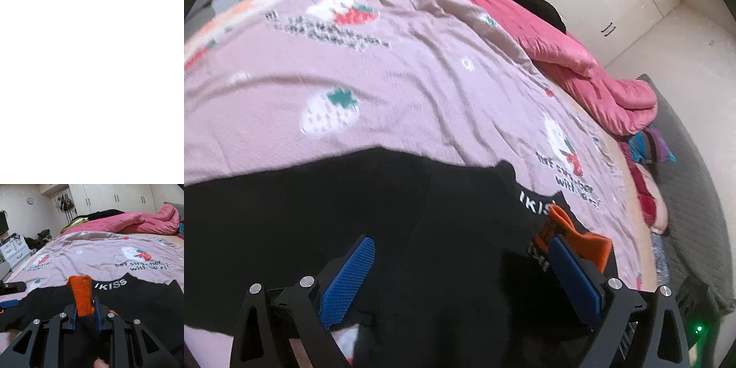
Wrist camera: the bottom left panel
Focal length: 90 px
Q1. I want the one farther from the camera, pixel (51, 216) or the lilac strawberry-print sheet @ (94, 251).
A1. Pixel (51, 216)

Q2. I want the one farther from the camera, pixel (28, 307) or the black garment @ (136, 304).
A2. Pixel (28, 307)

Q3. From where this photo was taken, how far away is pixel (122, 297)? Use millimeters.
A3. 200 millimeters

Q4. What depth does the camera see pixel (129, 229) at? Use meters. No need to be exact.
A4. 0.68 meters

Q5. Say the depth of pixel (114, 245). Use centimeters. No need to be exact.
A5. 46 centimeters

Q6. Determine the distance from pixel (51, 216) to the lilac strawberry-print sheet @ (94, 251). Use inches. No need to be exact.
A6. 118 inches

